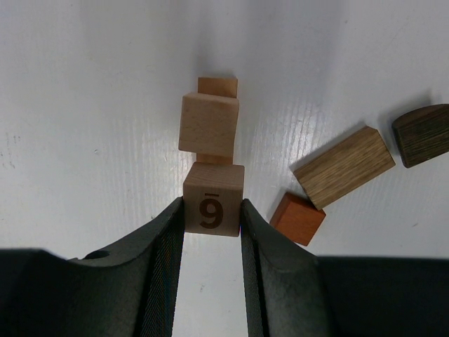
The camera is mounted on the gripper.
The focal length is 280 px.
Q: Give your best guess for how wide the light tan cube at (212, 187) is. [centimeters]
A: I'd put it at 2.9 centimeters.
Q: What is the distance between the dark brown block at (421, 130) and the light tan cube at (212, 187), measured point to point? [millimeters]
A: Estimated: 137 millimeters.
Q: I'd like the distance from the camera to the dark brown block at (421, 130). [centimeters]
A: It's about 16.8 centimeters away.
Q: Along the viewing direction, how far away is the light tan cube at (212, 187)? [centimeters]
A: Approximately 13.4 centimeters.
